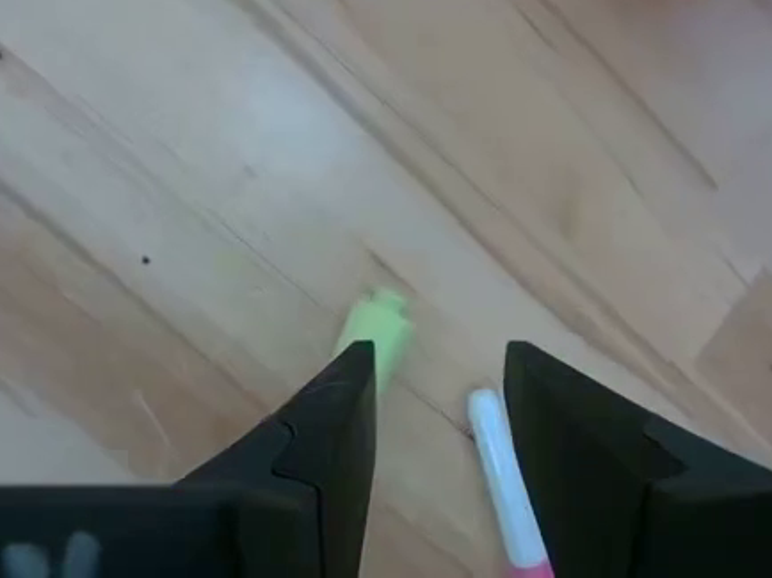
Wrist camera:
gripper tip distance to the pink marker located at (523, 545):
9.2 cm
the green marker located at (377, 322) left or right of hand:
left
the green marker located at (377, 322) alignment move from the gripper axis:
left: 1.3 cm, down: 2.1 cm
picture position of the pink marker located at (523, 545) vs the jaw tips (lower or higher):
lower
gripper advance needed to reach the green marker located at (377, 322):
5.6 cm
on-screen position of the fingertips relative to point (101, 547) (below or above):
above
